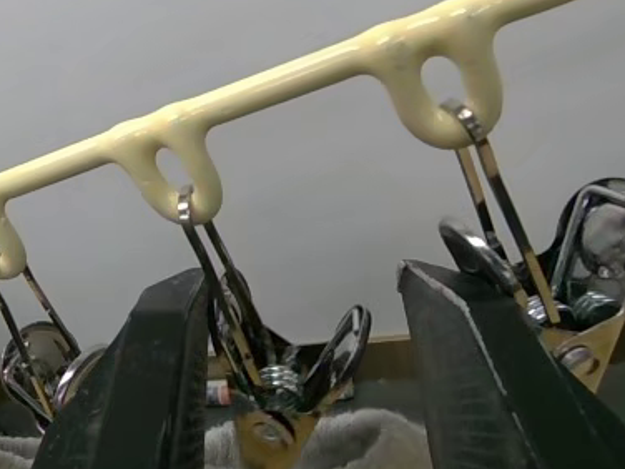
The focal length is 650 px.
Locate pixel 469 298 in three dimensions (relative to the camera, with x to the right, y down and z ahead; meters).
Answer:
(0.020, 0.008, 0.085)

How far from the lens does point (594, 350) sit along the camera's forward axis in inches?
4.58

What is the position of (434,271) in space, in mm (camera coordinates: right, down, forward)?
(18, 6, 100)

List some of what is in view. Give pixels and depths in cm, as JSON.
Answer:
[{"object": "clip", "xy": [273, 393], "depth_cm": 11.6}]

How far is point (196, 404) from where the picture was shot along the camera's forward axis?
78 millimetres

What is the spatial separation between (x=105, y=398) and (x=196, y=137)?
0.191 feet

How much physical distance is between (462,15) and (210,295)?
0.187 feet

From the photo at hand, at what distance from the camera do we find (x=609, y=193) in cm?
11.9

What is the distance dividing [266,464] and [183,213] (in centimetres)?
4.9

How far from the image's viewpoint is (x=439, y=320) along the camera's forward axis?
9.1 cm

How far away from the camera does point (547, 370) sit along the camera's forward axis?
0.073 m

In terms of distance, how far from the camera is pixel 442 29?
100mm

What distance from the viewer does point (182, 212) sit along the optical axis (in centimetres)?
12.1

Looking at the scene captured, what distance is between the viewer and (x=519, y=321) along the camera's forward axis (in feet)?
0.261
